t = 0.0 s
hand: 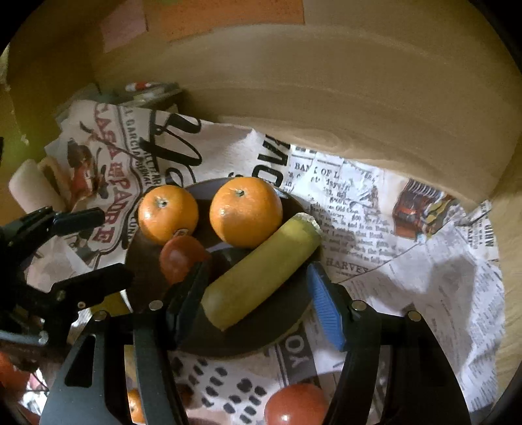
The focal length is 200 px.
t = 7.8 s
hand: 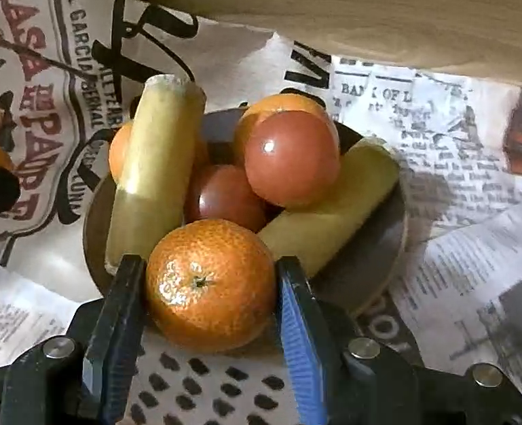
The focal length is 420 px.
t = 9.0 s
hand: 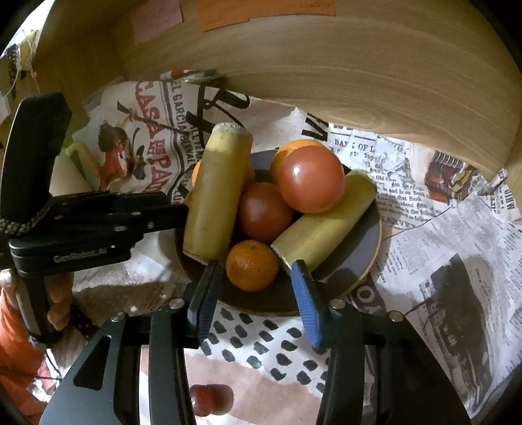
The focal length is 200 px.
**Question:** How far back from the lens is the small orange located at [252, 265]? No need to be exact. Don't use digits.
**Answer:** Thirteen centimetres.

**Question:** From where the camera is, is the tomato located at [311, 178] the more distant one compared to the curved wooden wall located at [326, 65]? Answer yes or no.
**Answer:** No.

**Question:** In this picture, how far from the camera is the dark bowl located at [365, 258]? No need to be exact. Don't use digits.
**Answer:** Fourteen centimetres.

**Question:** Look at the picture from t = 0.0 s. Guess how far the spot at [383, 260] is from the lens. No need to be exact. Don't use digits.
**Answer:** Eighteen centimetres.

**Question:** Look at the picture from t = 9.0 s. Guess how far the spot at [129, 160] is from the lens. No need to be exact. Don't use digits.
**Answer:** Twenty-eight centimetres.

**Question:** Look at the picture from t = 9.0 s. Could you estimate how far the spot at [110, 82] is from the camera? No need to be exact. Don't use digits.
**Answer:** Twenty-nine centimetres.

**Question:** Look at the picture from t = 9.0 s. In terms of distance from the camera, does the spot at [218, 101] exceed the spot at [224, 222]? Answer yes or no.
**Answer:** Yes.

